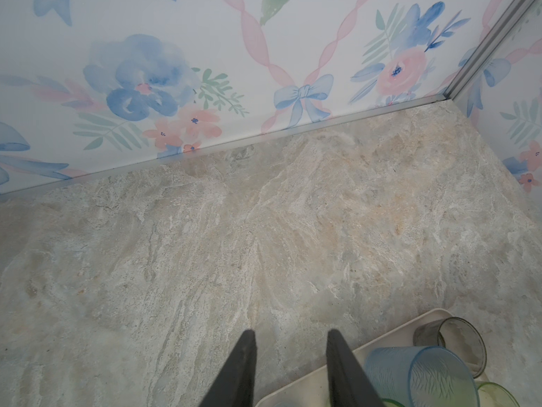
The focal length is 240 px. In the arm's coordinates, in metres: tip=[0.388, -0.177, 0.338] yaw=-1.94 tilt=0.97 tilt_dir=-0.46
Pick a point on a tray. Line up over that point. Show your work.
Tray: pixel (307, 392)
Where the gripper would land: (269, 340)
Offset right in the image: about 0.060 m
Offset up in the image: about -0.066 m
Image right, in the arm's axes = (cos(yaw), sin(yaw)) = (cos(-1.94), sin(-1.94)) = (-0.361, -0.933)
Image up, in the arm's axes = (-sin(yaw), cos(yaw)) = (0.933, -0.361)
Move = offset right * image right + offset up * image up = 0.060 * (-0.361, -0.933) + (-0.066) * (0.933, -0.361) = (-0.083, -0.032) m
New position = tip + move = (0.388, -0.177) + (-0.083, -0.032) = (0.305, -0.209) m
Distance to move = sqrt((-0.083)^2 + (-0.032)^2) = 0.089 m
Already lined up (within 0.02 m)? 0.089 >= 0.02, so no
